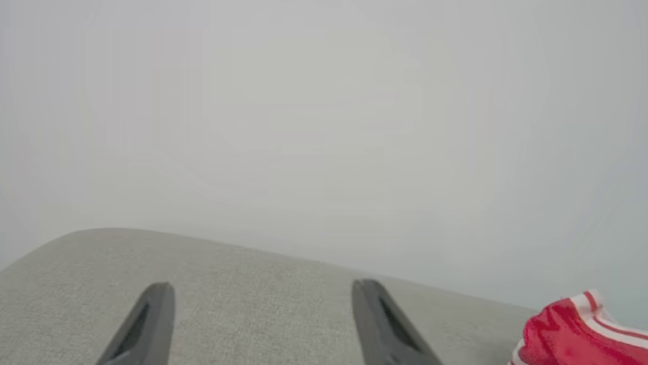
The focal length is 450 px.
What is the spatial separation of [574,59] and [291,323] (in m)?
0.48

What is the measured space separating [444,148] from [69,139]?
530 mm

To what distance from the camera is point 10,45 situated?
60.2cm

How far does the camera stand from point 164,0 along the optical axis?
1.925ft

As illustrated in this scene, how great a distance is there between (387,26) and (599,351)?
432 millimetres

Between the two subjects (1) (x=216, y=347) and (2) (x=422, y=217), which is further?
(2) (x=422, y=217)

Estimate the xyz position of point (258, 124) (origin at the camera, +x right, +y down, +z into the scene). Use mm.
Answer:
(-89, -77, 620)

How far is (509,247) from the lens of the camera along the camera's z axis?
65.3cm

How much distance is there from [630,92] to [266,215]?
1.581 ft

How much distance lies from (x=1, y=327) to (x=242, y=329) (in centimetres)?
18.6

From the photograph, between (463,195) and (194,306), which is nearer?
(194,306)

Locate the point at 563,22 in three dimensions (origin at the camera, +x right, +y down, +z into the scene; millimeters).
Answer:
(279, -184, 587)

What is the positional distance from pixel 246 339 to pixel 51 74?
50.8cm

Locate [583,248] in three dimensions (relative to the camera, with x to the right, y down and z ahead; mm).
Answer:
(359, 94, 651)

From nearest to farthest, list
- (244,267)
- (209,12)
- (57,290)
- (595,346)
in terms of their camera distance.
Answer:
(595,346) → (57,290) → (244,267) → (209,12)

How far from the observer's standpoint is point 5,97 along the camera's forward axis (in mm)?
620

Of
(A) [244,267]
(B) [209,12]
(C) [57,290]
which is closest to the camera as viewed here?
(C) [57,290]

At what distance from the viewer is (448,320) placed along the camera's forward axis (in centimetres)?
41.5

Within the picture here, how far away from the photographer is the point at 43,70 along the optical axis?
0.61 metres

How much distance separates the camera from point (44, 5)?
0.59m

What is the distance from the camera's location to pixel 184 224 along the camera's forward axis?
25.85 inches

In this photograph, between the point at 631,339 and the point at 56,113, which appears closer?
the point at 631,339

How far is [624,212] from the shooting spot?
637 millimetres
